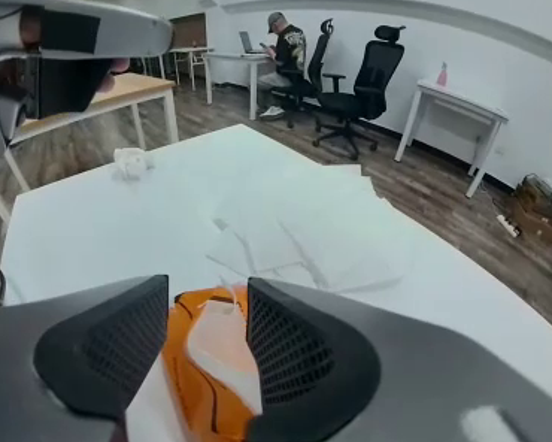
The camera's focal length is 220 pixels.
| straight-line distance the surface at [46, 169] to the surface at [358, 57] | 319.0 cm. |
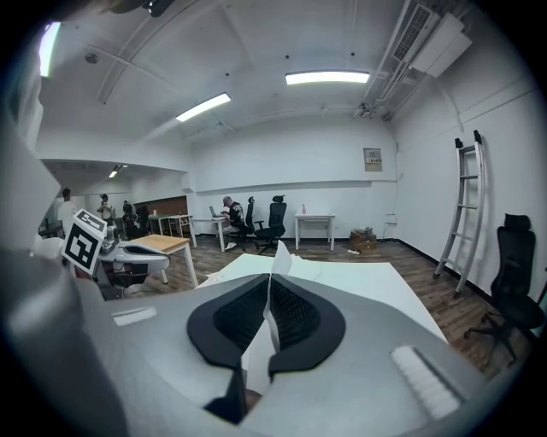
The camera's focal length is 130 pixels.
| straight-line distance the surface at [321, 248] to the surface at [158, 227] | 500.7 cm. |
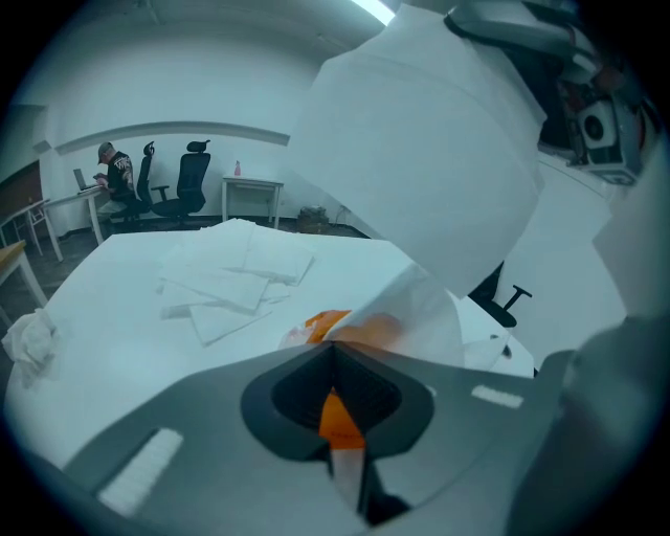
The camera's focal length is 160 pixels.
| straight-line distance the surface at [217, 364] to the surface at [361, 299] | 20.6 cm. |
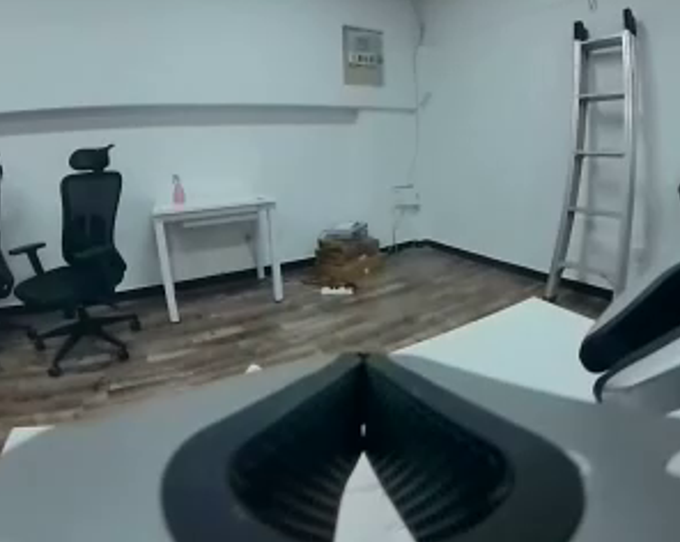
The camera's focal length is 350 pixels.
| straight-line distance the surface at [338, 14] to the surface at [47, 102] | 210.8 cm. |
